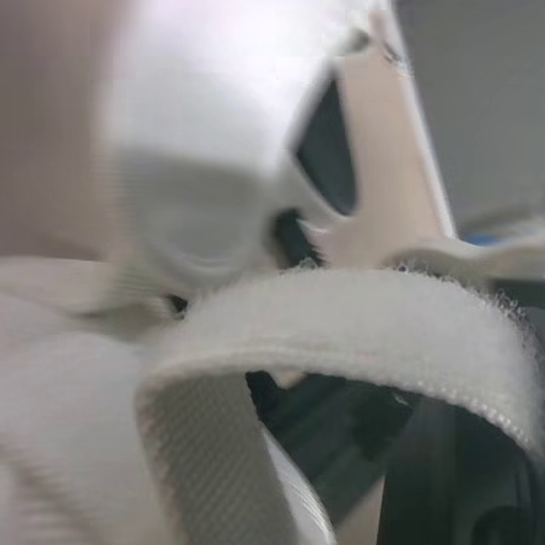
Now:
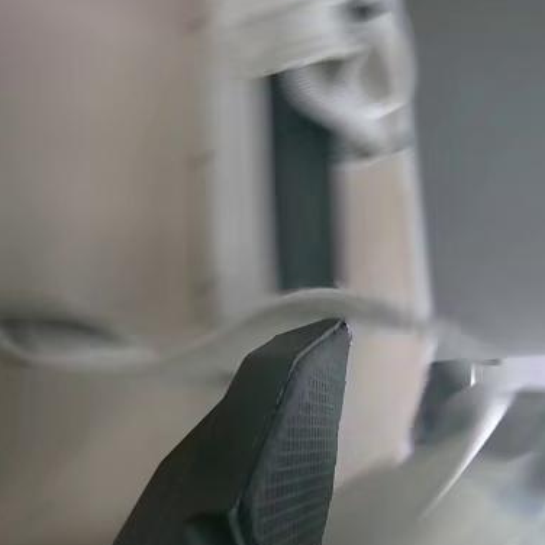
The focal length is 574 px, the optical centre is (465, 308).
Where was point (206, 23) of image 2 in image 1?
out of view
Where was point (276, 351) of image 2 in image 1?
on the gripper
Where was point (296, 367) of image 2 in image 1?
on the gripper
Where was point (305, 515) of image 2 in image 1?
on the gripper
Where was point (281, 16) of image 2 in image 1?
out of view
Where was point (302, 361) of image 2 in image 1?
on the gripper
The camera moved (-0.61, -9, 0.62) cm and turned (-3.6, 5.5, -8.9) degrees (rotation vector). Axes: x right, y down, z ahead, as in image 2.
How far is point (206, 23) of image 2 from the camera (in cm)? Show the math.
Match in image 1: out of view, so can't triangulate
Depth by eye ≈ 20.8 cm
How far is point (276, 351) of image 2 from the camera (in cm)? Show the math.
Match in image 1: it moves with the camera, so can't triangulate
Depth by eye ≈ 7.8 cm
